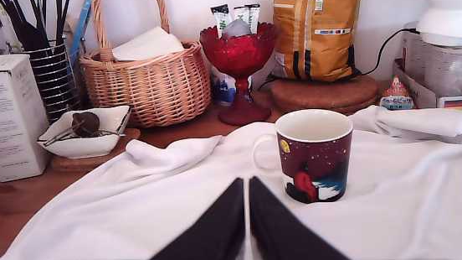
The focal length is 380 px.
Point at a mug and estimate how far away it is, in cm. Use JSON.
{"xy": [315, 156], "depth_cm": 38.4}
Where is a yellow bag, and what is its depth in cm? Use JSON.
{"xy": [315, 4], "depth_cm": 62.0}
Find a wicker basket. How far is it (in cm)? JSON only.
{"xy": [146, 80], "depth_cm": 58.2}
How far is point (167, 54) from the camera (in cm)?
58.9
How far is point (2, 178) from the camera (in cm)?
50.7
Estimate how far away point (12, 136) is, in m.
0.486
